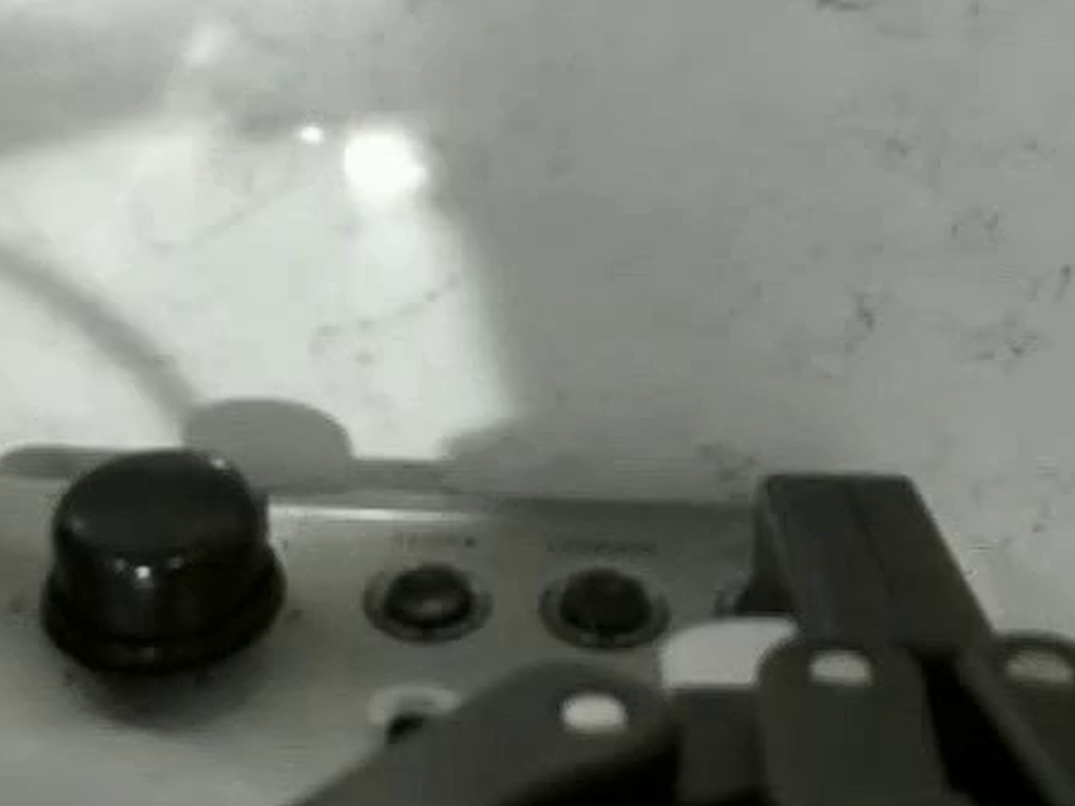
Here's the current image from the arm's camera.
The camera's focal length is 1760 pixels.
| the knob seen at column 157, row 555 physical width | 0.027 m. |
